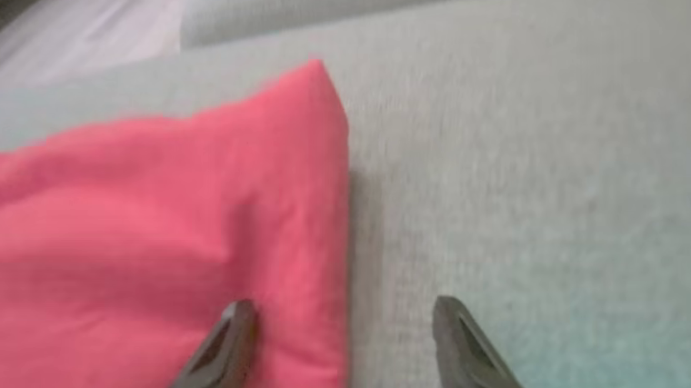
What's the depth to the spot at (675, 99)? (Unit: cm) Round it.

14

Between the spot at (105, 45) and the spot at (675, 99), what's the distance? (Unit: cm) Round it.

175

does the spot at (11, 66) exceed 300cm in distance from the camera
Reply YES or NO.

NO

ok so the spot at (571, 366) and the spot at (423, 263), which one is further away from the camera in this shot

spot at (423, 263)

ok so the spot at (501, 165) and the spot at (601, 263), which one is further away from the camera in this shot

spot at (501, 165)

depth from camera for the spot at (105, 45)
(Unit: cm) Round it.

157

